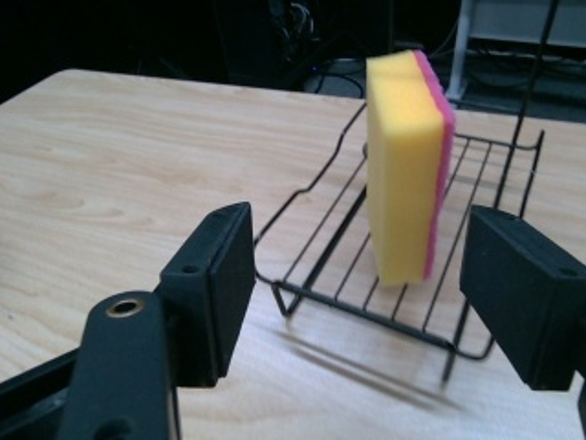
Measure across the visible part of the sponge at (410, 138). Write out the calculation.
Real size ≈ 12.5 cm
Opposite edges: (410, 52), (410, 281)
Size in the image = 281 - 52 = 229 px
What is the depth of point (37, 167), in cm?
43.5
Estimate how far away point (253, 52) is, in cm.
171.0
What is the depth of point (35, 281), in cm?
31.8
